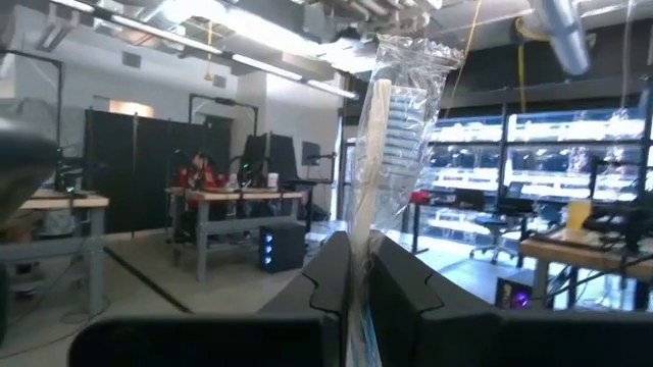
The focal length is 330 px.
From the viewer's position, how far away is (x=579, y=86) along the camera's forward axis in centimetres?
356.9

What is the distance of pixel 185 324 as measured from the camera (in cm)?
3.5

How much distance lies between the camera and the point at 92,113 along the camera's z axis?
13.424 ft

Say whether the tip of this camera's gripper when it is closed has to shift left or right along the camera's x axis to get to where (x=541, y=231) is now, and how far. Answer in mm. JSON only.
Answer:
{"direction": "right", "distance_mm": 1171}

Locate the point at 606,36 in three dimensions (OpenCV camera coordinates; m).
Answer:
(2.911, -1.576, 3.420)

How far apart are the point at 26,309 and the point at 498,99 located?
509.9 cm

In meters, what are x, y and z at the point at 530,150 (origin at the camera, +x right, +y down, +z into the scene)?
(2.415, -0.435, 3.928)

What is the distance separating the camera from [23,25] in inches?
146.24

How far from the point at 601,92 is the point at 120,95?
5.74 m

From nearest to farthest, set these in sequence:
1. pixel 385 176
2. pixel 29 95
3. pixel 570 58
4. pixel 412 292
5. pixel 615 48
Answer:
pixel 412 292
pixel 385 176
pixel 570 58
pixel 615 48
pixel 29 95

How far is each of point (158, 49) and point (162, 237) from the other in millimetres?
2657

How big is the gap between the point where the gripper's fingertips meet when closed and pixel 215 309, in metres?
2.79

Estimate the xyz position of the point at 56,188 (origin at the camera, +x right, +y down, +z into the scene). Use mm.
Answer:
(-2079, 11, 2495)

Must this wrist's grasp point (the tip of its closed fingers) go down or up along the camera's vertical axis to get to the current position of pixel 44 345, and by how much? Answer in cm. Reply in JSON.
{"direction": "down", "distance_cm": 93.9}

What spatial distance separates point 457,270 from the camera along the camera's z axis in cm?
368.9

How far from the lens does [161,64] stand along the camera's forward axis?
15.158 feet

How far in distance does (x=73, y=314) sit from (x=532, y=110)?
16.126 feet

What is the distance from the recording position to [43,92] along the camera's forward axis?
3846 millimetres

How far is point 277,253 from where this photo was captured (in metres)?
3.55

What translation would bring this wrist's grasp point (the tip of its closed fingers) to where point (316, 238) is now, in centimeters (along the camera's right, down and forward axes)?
(-17.2, 68.8, 444.0)

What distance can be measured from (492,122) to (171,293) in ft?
13.55

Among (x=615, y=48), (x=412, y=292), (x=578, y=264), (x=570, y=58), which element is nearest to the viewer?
(x=412, y=292)

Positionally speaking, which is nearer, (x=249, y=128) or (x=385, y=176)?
(x=385, y=176)

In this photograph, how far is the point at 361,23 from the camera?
12.664 ft

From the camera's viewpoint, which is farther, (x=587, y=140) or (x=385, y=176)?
(x=587, y=140)

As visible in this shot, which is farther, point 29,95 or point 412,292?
point 29,95

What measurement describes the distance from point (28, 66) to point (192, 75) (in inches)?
71.91
